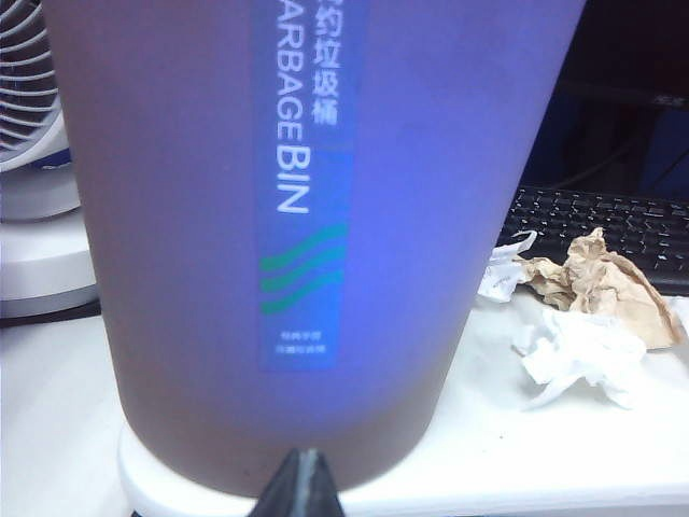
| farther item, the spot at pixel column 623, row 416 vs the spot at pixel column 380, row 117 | The spot at pixel column 623, row 416 |
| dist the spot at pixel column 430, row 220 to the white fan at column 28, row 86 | 288 millimeters |
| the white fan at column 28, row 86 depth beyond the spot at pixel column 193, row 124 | 175 millimeters |
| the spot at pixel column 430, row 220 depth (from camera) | 139 millimeters |
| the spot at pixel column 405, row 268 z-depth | 147 millimeters |
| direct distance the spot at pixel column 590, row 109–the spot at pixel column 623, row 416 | 365 millimeters |
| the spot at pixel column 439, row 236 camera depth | 145 millimeters |
